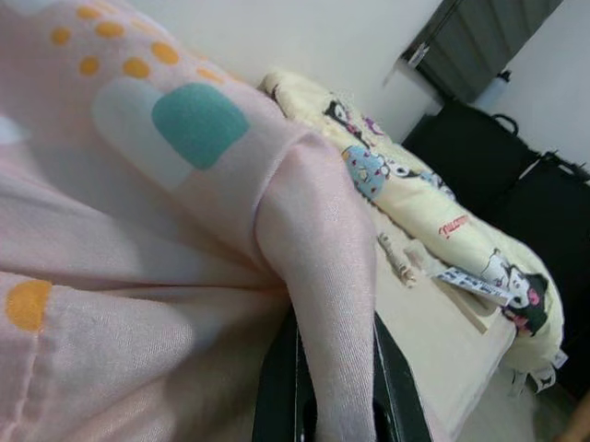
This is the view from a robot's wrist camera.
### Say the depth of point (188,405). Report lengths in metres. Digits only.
0.080

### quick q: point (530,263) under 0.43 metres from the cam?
No

